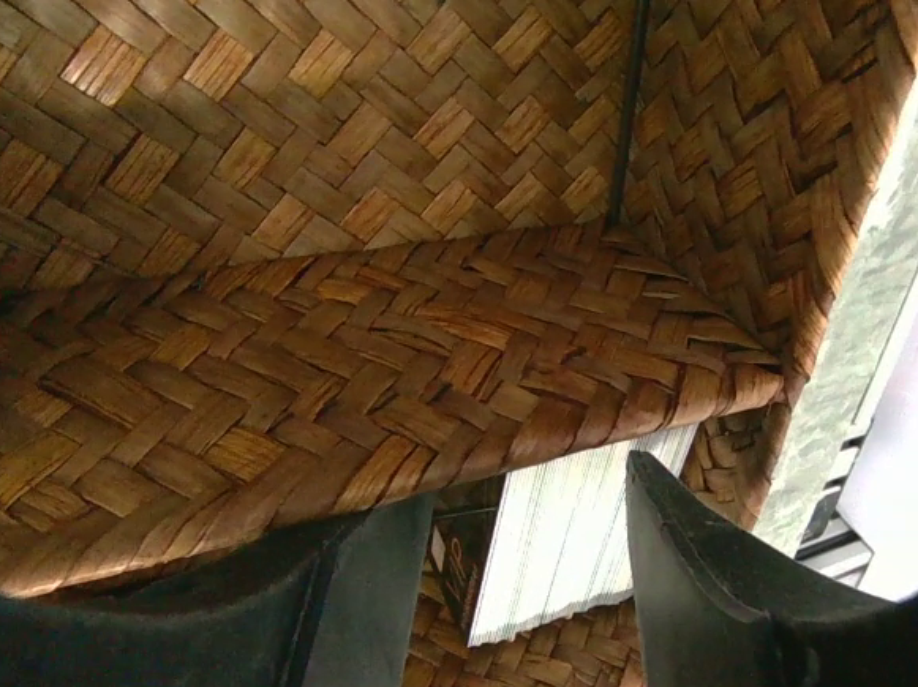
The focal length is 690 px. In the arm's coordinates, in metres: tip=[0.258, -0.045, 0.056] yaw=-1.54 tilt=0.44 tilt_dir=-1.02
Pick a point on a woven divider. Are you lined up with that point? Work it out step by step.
Woven divider: at (146, 138)
Spot straight below the gripper: (524, 461)
Error right in the picture ≈ -0.057 m
Error up in the picture ≈ 0.064 m
Picture right, in the arm's axes = (cos(yaw), sin(yaw)) = (cos(-1.54), sin(-1.54)) = (0.031, -1.000)
Picture up, in the arm's axes = (-sin(yaw), cos(yaw)) = (1.000, 0.031)
Move = error right × picture right + error up × picture up = -0.057 × (0.031, -1.000) + 0.064 × (1.000, 0.031) = (0.062, 0.059) m
Target = tip + move = (0.258, -0.045) + (0.062, 0.059) = (0.320, 0.014) m
Length of the move = √(0.062² + 0.059²) = 0.086 m
Lined up (within 0.02 m)? 0.086 ≥ 0.02, so no
